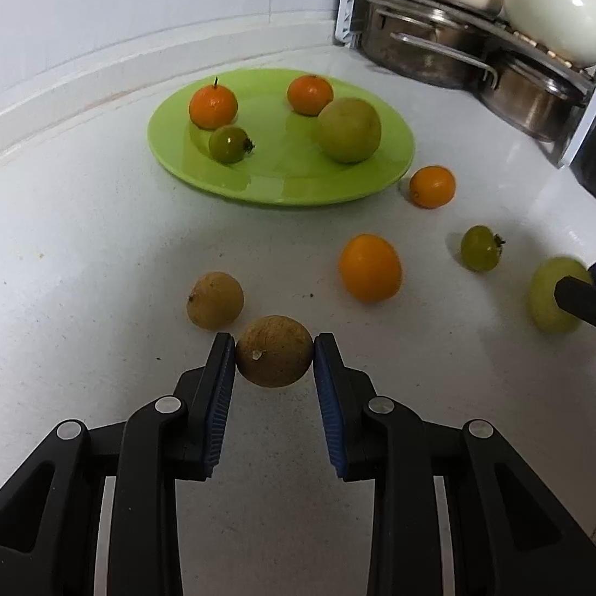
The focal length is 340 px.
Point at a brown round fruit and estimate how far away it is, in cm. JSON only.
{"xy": [276, 348], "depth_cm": 11.1}
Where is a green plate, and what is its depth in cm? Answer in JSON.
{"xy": [284, 171], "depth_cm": 23.5}
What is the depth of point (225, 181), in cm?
20.6
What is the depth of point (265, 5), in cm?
37.0
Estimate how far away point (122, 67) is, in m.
0.304
